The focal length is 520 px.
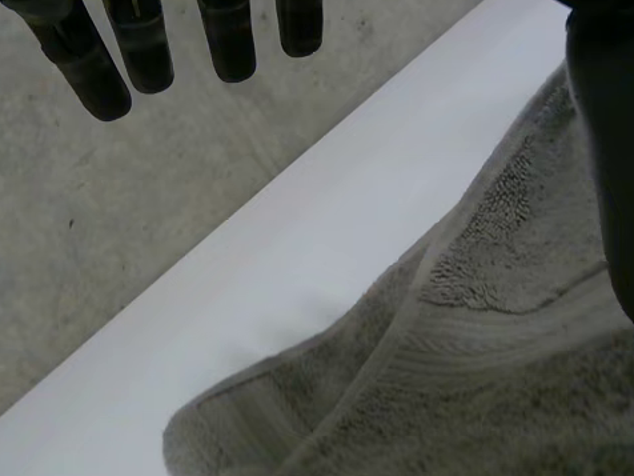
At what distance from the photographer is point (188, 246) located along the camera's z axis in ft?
1.89

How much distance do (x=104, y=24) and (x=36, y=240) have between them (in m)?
0.22

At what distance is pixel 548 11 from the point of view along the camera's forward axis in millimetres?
537

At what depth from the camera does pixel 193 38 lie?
1.842ft

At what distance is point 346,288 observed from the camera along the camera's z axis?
0.33 metres

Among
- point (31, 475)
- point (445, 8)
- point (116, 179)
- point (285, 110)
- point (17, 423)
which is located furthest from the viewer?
point (445, 8)

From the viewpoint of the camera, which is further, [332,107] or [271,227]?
[332,107]

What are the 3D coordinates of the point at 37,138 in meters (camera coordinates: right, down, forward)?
(-0.265, -0.095, 0.495)

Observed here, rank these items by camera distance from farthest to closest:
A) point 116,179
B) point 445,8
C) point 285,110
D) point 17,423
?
1. point 445,8
2. point 285,110
3. point 116,179
4. point 17,423

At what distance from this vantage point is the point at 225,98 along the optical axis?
0.58m

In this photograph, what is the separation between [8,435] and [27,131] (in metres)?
0.28

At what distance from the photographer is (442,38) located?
2.349 feet

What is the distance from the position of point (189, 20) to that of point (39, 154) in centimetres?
20.8

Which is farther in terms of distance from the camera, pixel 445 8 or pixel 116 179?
pixel 445 8

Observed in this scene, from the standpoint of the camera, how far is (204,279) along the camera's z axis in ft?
1.58

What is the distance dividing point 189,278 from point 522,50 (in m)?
0.38

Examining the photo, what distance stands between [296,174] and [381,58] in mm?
221

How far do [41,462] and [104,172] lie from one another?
0.28 meters

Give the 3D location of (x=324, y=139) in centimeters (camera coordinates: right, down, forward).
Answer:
(0.9, -11.8, 62.9)

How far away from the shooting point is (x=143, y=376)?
0.39 metres

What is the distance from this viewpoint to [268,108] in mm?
612

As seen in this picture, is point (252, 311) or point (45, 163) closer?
point (252, 311)

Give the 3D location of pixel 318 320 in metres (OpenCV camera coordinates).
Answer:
(0.001, 0.050, 0.316)
